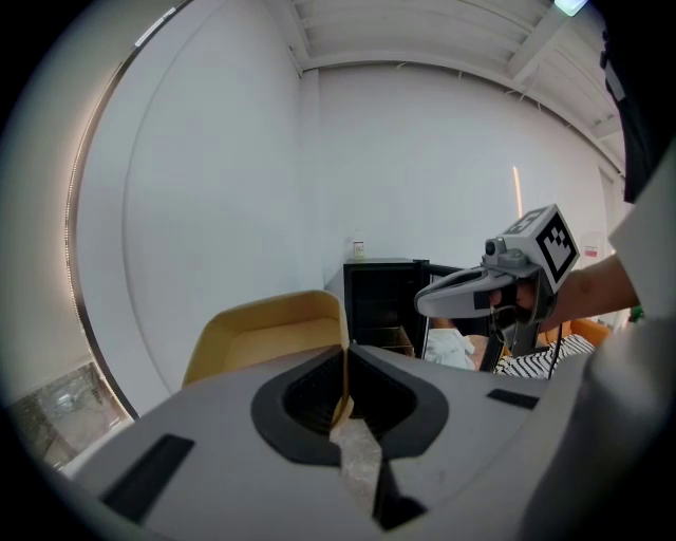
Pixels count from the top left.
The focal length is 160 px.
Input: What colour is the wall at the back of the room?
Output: The wall at the back is white.
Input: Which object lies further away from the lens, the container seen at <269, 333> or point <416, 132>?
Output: point <416, 132>
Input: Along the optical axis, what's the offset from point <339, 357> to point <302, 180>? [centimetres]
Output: 89.8 centimetres
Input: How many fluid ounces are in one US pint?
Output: 16 fluid ounces
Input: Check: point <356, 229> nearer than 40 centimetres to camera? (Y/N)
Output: N
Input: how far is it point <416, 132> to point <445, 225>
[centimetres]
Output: 71.7 centimetres
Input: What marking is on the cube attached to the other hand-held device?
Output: A black and white square marker
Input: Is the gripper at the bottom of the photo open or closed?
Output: Closed on the tray's edge
